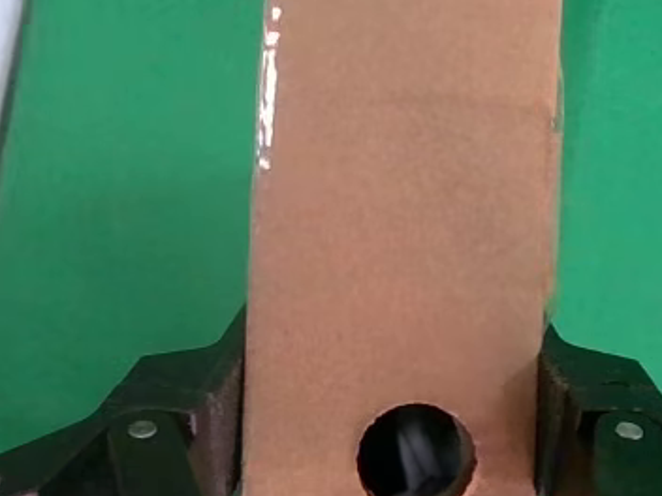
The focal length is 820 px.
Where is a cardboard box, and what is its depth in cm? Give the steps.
Pixel: (407, 136)
Edge pixels: (248, 305), (545, 319)
Apparent size = √((545 − 248)² + (319 − 305)²) = 297 px
Actual size ≈ 5.2 cm
Distance from the camera = focal length × actual size ÷ apparent size = 820 × 5.2 ÷ 297 = 14.4 cm
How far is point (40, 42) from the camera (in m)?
0.39
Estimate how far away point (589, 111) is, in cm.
36.5
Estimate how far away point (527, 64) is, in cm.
14.1
